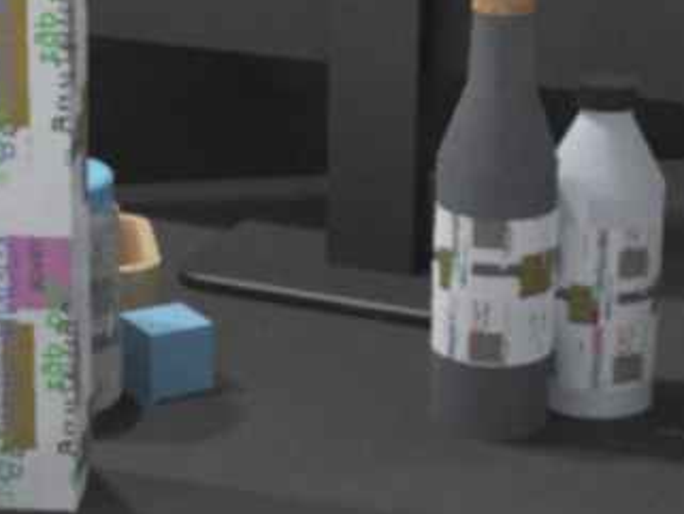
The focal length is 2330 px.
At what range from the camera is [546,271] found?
1.160 metres

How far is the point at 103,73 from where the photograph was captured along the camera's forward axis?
1.584 metres

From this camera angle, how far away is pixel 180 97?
5.253ft

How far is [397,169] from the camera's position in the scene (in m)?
1.365

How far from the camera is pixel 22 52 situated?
1014 millimetres

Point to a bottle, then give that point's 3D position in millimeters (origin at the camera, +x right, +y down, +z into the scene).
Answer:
(495, 231), at (74, -13, 1140)
